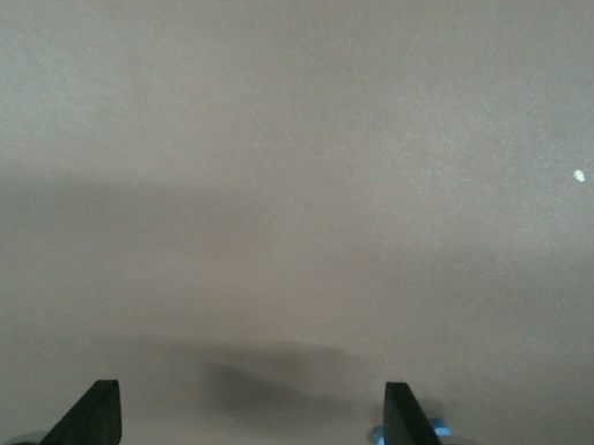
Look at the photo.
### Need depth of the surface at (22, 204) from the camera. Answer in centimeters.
The depth is 17.5 centimeters.

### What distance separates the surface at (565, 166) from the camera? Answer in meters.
Somewhere near 0.181 meters.

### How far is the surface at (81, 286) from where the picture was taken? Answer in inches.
The surface at (81, 286) sits about 7.0 inches away.

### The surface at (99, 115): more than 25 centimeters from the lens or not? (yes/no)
no

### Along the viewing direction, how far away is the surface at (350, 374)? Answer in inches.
Maybe 7.3 inches.

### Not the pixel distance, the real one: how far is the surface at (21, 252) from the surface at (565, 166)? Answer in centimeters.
Best guess: 22.0 centimeters.

